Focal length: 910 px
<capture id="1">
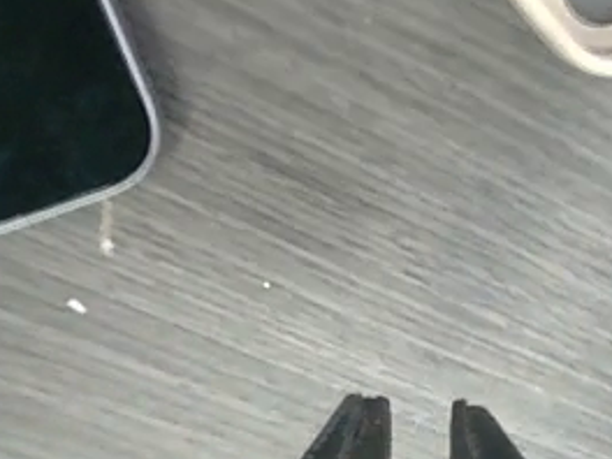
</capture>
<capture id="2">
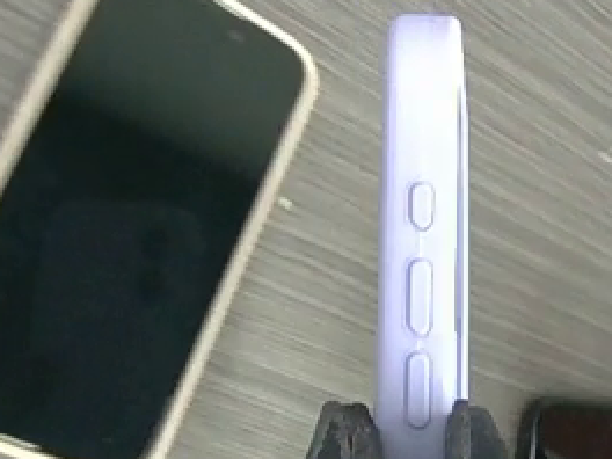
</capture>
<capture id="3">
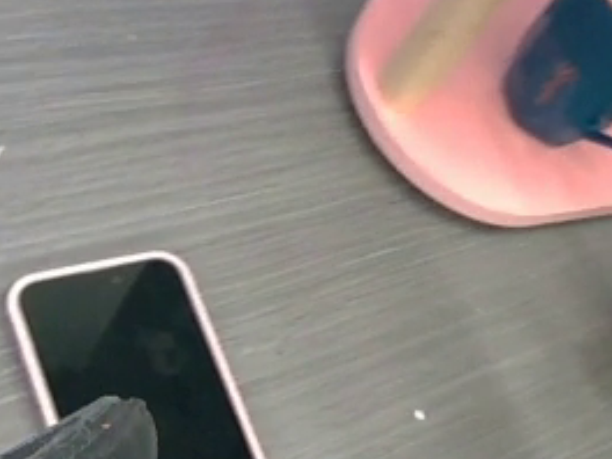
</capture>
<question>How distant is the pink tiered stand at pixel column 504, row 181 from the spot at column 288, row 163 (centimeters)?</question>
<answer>12.8 centimetres</answer>
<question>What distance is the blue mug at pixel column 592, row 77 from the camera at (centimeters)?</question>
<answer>49.6 centimetres</answer>
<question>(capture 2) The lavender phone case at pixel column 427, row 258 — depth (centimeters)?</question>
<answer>13.5 centimetres</answer>
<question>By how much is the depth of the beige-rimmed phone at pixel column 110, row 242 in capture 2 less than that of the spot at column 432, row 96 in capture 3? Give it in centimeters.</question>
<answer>26.8 centimetres</answer>
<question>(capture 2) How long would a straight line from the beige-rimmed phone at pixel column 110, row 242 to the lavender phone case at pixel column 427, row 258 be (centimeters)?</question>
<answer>15.6 centimetres</answer>
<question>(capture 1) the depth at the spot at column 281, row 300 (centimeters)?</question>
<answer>18.8 centimetres</answer>
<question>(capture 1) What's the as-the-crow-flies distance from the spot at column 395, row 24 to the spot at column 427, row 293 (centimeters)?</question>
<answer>5.4 centimetres</answer>
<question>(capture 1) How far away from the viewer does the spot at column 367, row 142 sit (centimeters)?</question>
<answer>17.9 centimetres</answer>
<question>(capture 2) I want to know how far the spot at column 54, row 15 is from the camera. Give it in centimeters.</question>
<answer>28.4 centimetres</answer>
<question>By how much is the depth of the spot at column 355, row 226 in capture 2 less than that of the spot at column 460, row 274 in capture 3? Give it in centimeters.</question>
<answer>20.1 centimetres</answer>
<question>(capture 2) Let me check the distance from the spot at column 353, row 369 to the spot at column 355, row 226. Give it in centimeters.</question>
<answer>5.0 centimetres</answer>
